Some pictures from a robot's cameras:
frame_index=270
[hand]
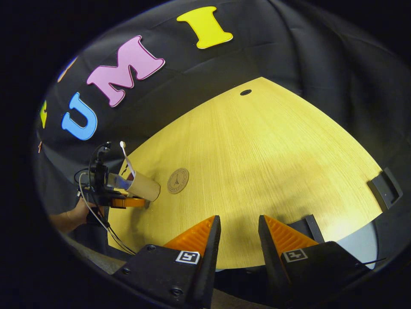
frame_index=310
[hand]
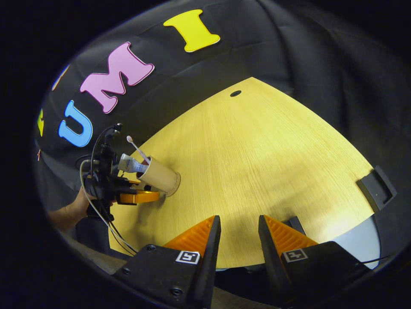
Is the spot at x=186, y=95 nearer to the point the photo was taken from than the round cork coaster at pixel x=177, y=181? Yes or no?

No.

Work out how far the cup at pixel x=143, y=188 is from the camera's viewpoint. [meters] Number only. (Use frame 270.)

0.392

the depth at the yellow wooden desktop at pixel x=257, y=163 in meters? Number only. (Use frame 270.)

0.278

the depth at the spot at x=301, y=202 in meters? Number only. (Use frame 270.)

0.171

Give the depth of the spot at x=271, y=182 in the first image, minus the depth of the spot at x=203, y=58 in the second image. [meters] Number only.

-0.241

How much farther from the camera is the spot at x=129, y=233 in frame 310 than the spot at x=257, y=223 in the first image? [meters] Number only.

0.229

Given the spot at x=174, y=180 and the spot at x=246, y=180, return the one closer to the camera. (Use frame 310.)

spot at x=246, y=180

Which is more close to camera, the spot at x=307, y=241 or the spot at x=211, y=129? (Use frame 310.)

spot at x=307, y=241

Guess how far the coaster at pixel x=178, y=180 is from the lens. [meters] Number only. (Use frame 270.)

0.412

